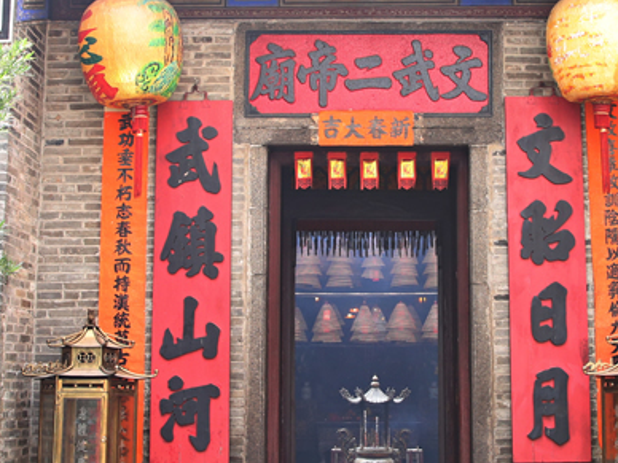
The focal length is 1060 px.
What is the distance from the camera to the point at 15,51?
387 centimetres

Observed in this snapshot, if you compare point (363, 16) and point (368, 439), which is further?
point (368, 439)

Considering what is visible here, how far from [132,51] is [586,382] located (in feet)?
11.2

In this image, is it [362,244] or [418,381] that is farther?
[418,381]

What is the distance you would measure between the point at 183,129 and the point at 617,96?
271 cm

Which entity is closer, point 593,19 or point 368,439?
point 593,19

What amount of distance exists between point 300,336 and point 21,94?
927cm

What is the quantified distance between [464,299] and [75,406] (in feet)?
8.20

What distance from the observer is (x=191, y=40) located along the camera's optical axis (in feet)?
22.6

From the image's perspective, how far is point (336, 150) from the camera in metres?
6.89

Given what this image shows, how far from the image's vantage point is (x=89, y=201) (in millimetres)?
6776

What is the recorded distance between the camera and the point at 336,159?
692 cm

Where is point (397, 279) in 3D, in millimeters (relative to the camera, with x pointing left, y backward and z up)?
(-1285, -15189, -684)

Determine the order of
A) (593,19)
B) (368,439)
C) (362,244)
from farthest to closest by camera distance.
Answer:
(368,439) → (362,244) → (593,19)

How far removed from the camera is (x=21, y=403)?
6360 mm

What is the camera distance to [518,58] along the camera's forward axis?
675cm

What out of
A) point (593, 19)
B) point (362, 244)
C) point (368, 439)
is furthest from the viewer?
point (368, 439)

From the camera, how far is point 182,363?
655cm

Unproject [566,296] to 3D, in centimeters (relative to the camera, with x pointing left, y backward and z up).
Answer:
(-160, -650, -41)

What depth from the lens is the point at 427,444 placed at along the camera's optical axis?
49.9 feet

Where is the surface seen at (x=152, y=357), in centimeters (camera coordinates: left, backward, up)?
(95, -657, -77)

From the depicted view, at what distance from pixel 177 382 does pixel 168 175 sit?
1294mm

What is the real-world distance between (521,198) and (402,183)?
832mm
